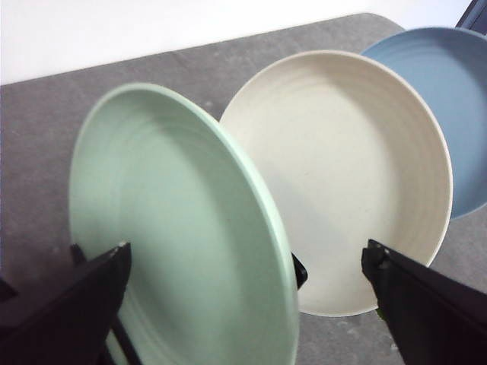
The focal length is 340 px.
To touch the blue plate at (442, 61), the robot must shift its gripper 19.3 cm to the right, 6.5 cm up and 25.2 cm forward.
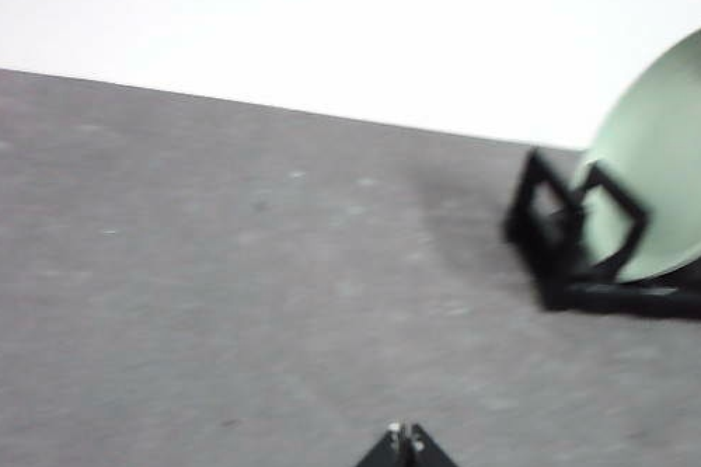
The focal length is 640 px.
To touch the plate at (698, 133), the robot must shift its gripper 21.8 cm to the right, 3.3 cm up and 38.0 cm forward.
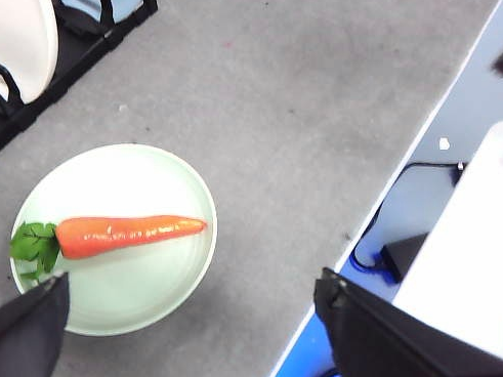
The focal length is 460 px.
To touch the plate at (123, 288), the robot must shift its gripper 6.7 cm to the left, 16.8 cm down and 26.5 cm forward.
